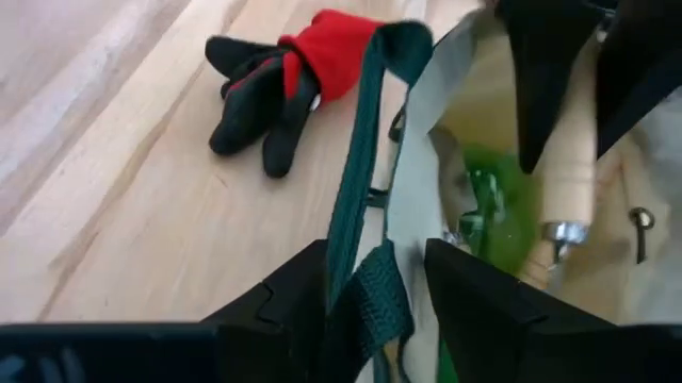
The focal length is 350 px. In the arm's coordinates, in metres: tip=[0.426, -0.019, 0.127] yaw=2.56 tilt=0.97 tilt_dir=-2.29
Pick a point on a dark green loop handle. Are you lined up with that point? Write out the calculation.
Dark green loop handle: pixel (357, 202)
Going straight down, the gripper lands at: (376, 252)
Error right in the image ~ -0.005 m
Error up in the image ~ 0.019 m
Image right, in the arm's axes = (cos(yaw), sin(yaw)) = (cos(2.56), sin(2.56)) = (-0.836, 0.549)
Image up, in the arm's axes = (-sin(yaw), cos(yaw)) = (-0.549, -0.836)
Move = error right * image right + error up * image up = -0.005 * (-0.836, 0.549) + 0.019 * (-0.549, -0.836) = (-0.006, -0.019) m
Goal = tip + move = (0.426, -0.019) + (-0.006, -0.019) = (0.420, -0.038) m
Distance to move = sqrt((-0.006)**2 + (-0.019)**2) = 0.01992 m
Lined up (within 0.02 m)? 0.01992 < 0.02, so yes
